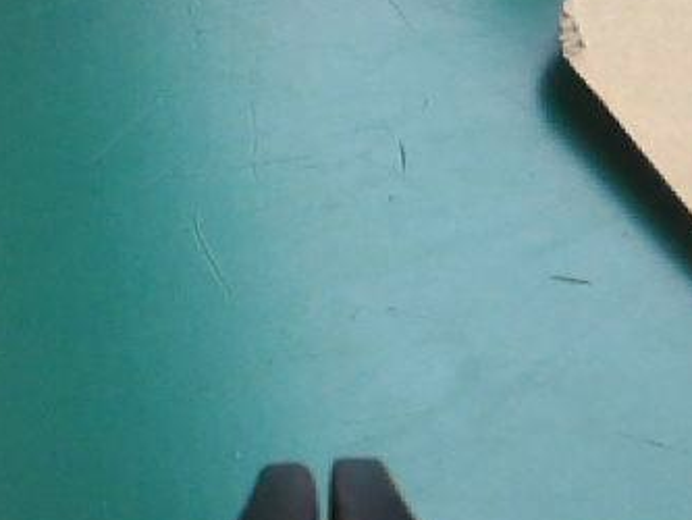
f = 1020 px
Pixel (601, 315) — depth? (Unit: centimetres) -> I'd say 23.3 cm.
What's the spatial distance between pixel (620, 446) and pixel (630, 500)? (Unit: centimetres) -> 1.1 cm or so.
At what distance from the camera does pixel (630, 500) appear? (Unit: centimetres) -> The camera is 21.8 cm from pixel (630, 500).
